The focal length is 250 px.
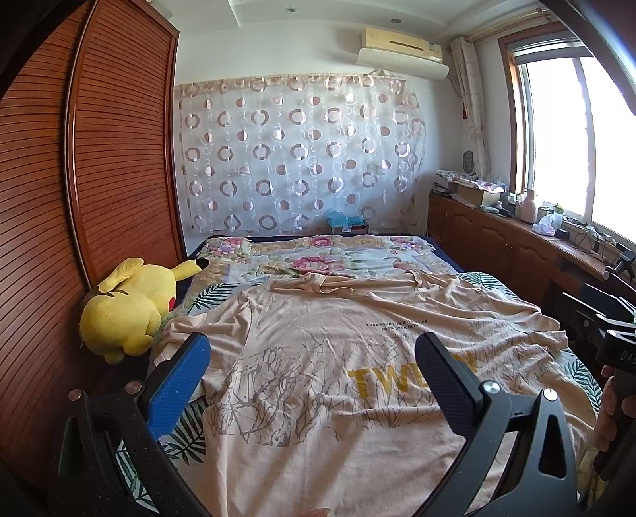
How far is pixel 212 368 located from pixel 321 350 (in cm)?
14.8

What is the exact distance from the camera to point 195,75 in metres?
1.541

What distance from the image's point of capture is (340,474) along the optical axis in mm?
159

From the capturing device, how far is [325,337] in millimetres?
342

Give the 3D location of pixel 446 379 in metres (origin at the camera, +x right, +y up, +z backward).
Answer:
(0.050, -0.042, -0.075)

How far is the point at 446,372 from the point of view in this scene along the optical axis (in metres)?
0.076

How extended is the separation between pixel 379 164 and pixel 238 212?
1.339 meters

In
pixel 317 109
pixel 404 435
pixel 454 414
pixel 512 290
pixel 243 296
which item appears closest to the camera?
pixel 454 414

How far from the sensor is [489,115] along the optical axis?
144.0 cm

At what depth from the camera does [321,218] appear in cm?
218.8

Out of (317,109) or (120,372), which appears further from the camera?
(317,109)

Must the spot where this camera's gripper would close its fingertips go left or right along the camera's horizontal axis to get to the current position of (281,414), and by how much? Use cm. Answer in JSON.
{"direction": "left", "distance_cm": 3.1}

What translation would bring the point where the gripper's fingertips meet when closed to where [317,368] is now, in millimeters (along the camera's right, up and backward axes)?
(8, -92, -159)

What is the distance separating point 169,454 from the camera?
16.4 cm

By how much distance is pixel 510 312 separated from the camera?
34.3 cm

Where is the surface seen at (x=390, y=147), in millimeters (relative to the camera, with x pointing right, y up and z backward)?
(709, 1074, -1947)

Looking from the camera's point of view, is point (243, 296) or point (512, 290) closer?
point (243, 296)

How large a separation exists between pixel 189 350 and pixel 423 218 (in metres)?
2.500

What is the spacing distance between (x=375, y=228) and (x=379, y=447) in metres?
2.193

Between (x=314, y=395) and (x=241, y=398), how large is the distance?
82 mm

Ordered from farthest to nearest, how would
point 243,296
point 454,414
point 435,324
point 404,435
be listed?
point 243,296
point 435,324
point 404,435
point 454,414

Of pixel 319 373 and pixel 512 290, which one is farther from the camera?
pixel 512 290

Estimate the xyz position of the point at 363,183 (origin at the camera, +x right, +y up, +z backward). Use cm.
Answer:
(46.8, 74.7, -208.7)

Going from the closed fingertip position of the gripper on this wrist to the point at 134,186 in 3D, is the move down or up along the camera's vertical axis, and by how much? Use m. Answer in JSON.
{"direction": "up", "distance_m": 0.369}

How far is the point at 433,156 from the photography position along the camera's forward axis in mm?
2002

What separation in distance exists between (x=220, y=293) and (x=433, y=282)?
430 millimetres

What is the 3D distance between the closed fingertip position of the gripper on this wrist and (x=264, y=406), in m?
0.163
